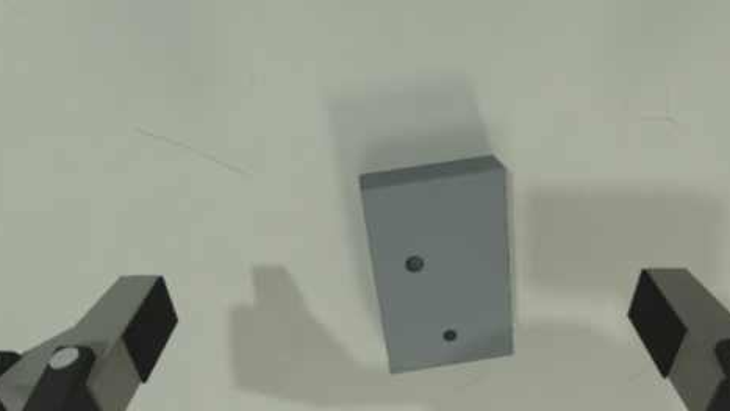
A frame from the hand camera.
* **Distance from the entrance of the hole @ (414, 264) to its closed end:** 0.4 cm
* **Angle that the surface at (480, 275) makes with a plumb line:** 90 deg
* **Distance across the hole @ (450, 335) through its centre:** 0.5 cm
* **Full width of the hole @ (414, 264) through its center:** 0.6 cm
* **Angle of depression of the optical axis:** 68 deg
